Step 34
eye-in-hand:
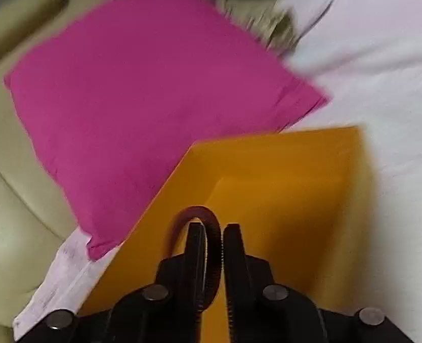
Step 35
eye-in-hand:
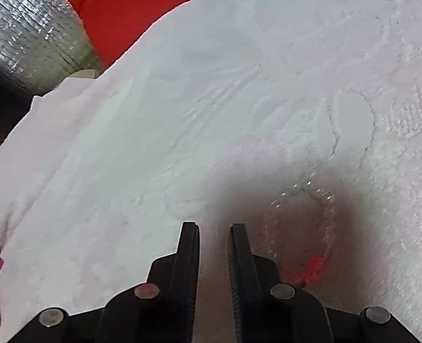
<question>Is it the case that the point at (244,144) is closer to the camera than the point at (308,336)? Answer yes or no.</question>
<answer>No</answer>
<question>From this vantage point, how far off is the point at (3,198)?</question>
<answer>55.5 cm</answer>
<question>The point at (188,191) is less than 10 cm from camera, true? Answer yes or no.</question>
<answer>No</answer>
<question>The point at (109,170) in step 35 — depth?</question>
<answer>33.3 cm</answer>
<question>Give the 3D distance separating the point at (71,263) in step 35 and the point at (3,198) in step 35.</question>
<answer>39.6 cm</answer>
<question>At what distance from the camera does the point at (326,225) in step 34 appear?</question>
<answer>24.7 cm</answer>
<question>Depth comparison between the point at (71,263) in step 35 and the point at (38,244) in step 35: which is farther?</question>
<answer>The point at (38,244) in step 35</answer>
